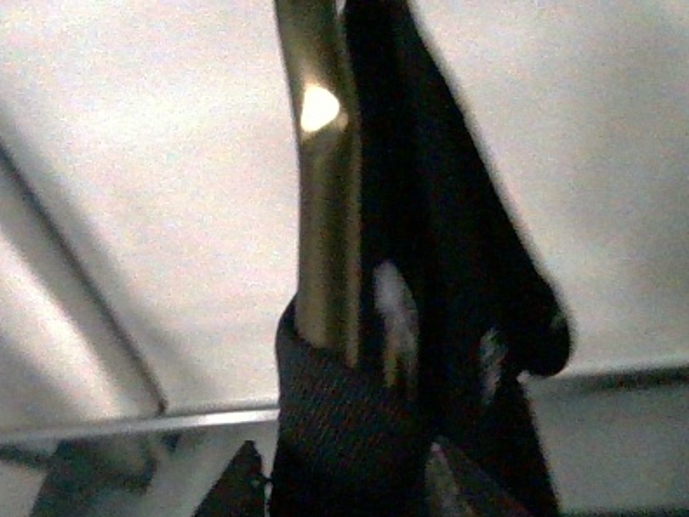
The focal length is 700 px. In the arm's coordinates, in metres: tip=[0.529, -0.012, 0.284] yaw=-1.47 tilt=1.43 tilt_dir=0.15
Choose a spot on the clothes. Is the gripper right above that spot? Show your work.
Clothes: pixel (340, 432)
Where the gripper would land: (326, 456)
Error right in the image ~ 0.004 m
Error up in the image ~ -0.004 m
Image right, in the arm's axes = (cos(yaw), sin(yaw)) = (cos(-1.47), sin(-1.47)) = (0.101, -0.995)
Image up, in the arm's axes = (-sin(yaw), cos(yaw)) = (0.995, 0.101)
Move = error right * image right + error up * image up = 0.004 * (0.101, -0.995) + (-0.004) * (0.995, 0.101) = (-0.004, -0.004) m
Goal = tip + move = (0.529, -0.012) + (-0.004, -0.004) = (0.525, -0.016) m
Length of the move = sqrt((-0.004)**2 + (-0.004)**2) = 0.006 m
Lined up (within 0.02 m)? 0.006 < 0.02, so yes
